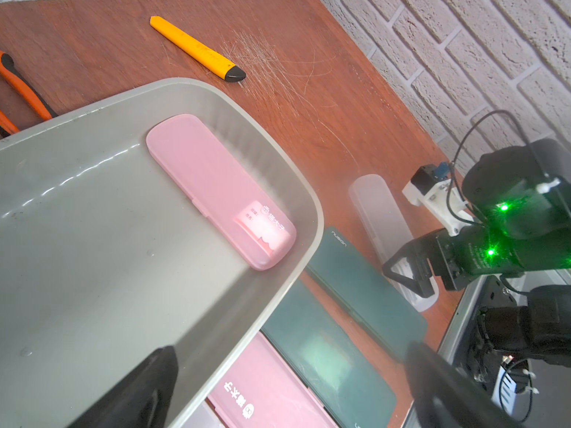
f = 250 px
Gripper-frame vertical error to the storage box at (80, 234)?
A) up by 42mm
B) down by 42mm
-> B
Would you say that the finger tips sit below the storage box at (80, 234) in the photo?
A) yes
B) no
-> A
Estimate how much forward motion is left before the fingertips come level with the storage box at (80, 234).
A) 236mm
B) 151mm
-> B
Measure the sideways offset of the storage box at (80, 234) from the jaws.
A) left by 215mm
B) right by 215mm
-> A
